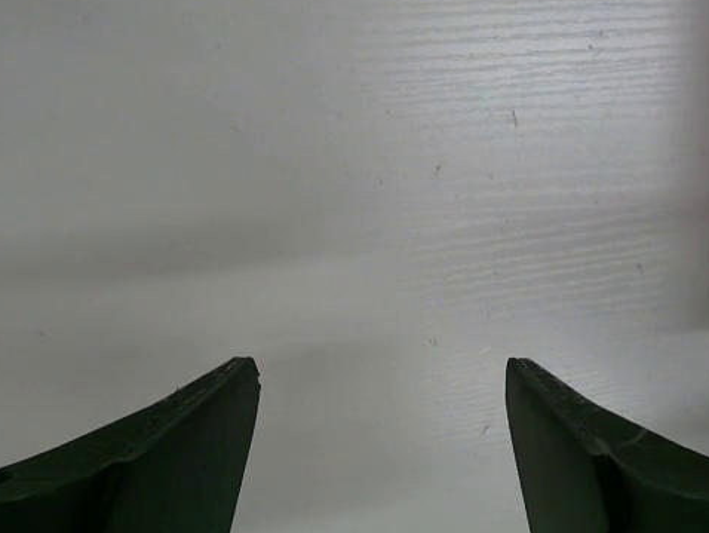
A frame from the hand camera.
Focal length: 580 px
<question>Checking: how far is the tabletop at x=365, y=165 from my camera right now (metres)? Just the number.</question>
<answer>0.221</answer>
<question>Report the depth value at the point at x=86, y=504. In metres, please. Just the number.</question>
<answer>0.071</answer>
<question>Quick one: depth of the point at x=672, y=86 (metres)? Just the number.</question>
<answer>0.217</answer>
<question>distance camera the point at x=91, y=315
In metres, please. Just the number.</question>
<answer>0.230</answer>
